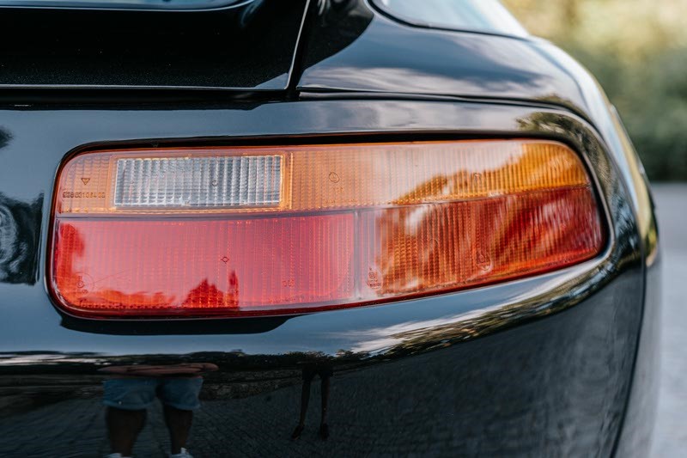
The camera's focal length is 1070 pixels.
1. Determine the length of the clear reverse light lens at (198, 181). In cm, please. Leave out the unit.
12.4
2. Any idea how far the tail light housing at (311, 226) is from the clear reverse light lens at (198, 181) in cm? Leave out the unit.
9.0
